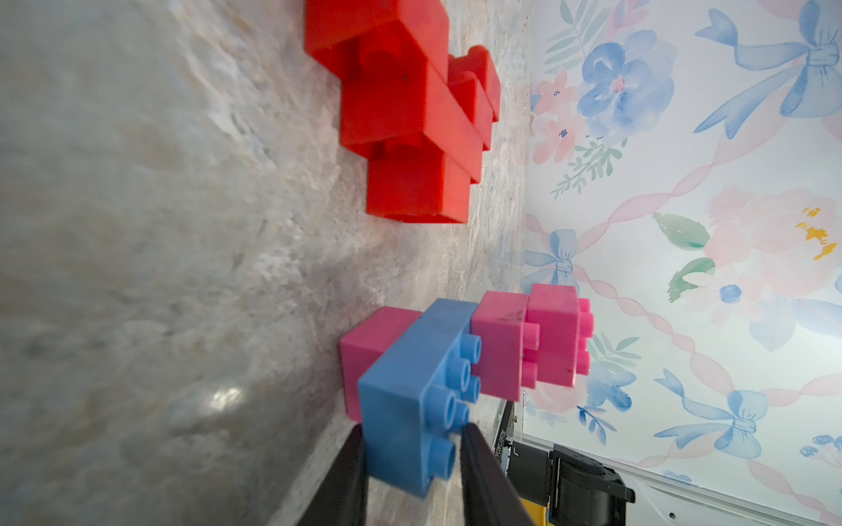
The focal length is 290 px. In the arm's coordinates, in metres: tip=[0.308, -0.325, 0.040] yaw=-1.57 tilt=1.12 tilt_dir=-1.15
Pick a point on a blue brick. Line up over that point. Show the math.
Blue brick: pixel (409, 410)
Where the gripper would land: (355, 413)
Error right in the image ≈ -0.019 m (measured in the arm's xy plane; from this camera angle, the point appears right of the landing spot)
Error up in the image ≈ 0.020 m
Image right, in the arm's axes = (cos(yaw), sin(yaw)) = (cos(-1.57), sin(-1.57)) = (0.001, -1.000)
Image up, in the arm's axes = (-sin(yaw), cos(yaw)) = (1.000, 0.001)
Move = error right * image right + error up * image up = -0.019 * (0.001, -1.000) + 0.020 * (1.000, 0.001) = (0.020, 0.019) m
New position = tip + move = (0.308, -0.325) + (0.020, 0.019) = (0.328, -0.306) m
Length of the move = sqrt(0.020^2 + 0.019^2) = 0.028 m
Lined up before the move (within 0.02 m)? 0.028 >= 0.02, so no
